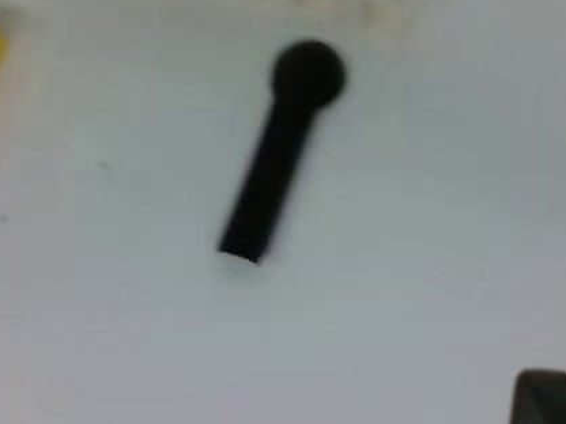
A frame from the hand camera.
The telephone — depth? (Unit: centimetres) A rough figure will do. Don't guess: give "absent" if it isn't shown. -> absent
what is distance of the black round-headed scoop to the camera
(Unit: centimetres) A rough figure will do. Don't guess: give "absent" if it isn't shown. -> 42
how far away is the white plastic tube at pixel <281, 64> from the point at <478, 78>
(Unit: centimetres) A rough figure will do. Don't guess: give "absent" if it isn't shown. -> absent
